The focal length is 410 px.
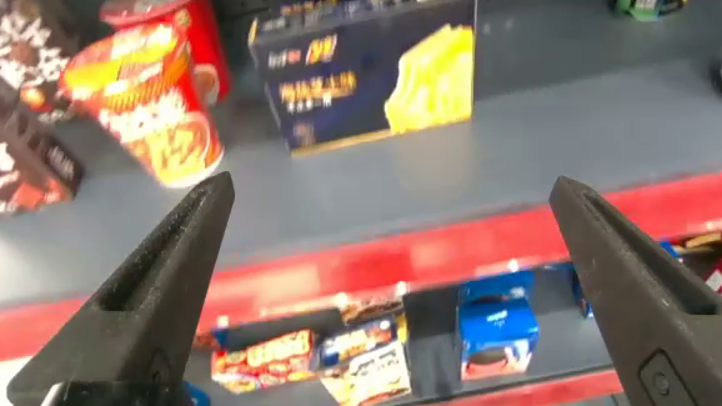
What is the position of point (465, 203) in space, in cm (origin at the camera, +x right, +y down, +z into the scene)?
(7.4, 0.0, 29.2)

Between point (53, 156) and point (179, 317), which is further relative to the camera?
point (53, 156)

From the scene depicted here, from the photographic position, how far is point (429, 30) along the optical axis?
0.293m

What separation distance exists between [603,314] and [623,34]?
0.420 meters

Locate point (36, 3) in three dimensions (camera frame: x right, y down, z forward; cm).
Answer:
(-28.5, -17.6, 36.7)

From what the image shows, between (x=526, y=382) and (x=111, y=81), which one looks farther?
(x=526, y=382)

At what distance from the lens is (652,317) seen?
79 mm

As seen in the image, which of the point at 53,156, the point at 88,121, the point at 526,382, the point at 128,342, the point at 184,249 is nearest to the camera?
the point at 128,342

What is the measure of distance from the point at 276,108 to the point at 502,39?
0.859 feet

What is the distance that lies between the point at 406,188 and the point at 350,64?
0.099 m

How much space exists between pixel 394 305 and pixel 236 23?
1.493 ft

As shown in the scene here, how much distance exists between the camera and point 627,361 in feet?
0.286

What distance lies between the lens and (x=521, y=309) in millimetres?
524

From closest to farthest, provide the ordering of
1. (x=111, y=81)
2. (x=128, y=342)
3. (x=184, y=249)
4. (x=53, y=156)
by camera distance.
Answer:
(x=128, y=342) < (x=184, y=249) < (x=111, y=81) < (x=53, y=156)

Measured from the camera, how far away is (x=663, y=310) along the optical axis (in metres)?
0.076

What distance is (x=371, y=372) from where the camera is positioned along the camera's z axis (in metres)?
0.515

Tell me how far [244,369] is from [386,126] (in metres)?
0.408

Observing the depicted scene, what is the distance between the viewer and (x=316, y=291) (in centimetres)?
28.9

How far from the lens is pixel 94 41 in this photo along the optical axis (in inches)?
16.88

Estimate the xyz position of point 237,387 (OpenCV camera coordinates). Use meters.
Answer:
(-0.178, 0.270, 0.596)

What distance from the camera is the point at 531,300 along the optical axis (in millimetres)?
663

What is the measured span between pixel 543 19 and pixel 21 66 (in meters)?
0.530
